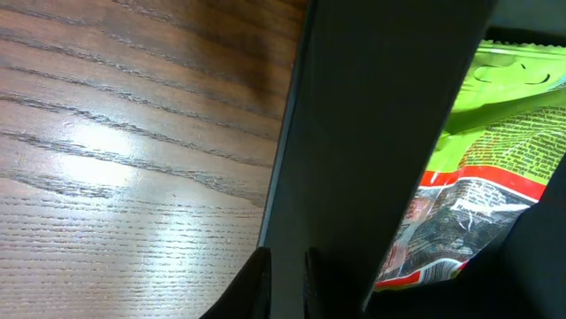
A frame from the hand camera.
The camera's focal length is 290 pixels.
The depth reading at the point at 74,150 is 11.5 cm.
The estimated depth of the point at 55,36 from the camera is 9.8 cm.
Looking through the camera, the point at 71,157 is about 11.6 cm away.
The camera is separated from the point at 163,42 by 10.7 cm.
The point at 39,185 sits 11.8 cm from the camera.
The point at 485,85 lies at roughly 11.9 cm from the camera.
